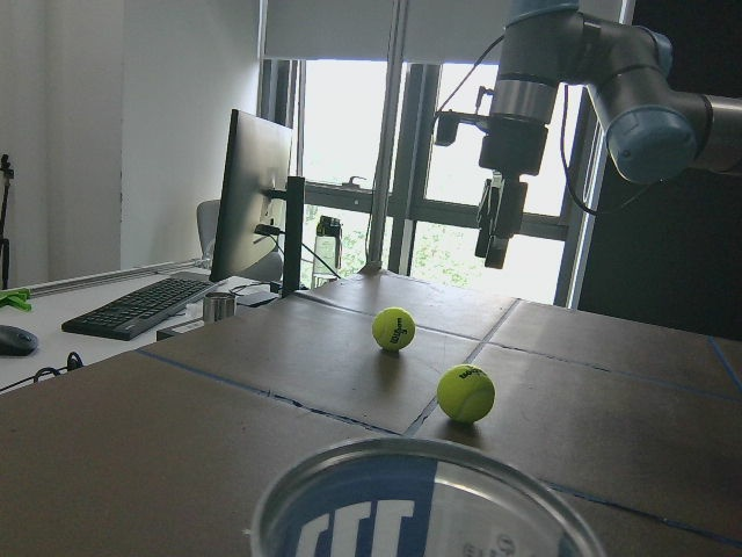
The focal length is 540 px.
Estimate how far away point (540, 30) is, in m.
0.572
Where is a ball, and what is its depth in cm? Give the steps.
Position in the image: (465, 393)
Opposite edges: (445, 373), (486, 414)
Span in pixels = √((486 − 445)² + (414 − 373)²) = 58 px
Actual span ≈ 6.5 cm
Depth = focal length × actual span ÷ span in pixels = 540 × 6.5 ÷ 58 = 60.5 cm
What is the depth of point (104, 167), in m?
2.223
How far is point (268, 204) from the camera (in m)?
1.261
